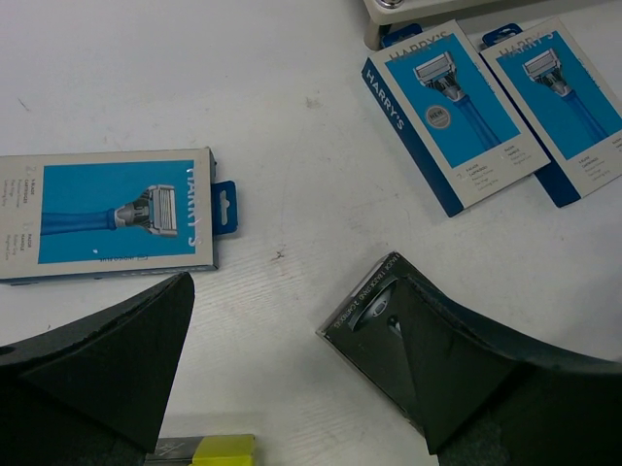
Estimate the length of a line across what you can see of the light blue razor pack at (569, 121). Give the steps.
Physical size ≈ 19.1 cm
Endpoints: (528, 29), (599, 186)
Size in pixels = √((599 - 528)² + (186 - 29)²) = 172 px
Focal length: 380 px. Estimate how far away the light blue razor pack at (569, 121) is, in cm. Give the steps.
Depth = focal length × physical size / size in pixels = 380 × 19.1 / 172 = 42.2 cm
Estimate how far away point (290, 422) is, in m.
0.343
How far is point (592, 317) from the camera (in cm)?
39.0
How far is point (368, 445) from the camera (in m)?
0.344
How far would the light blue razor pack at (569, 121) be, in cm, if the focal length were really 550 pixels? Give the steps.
Depth = focal length × physical size / size in pixels = 550 × 19.1 / 172 = 61.1 cm
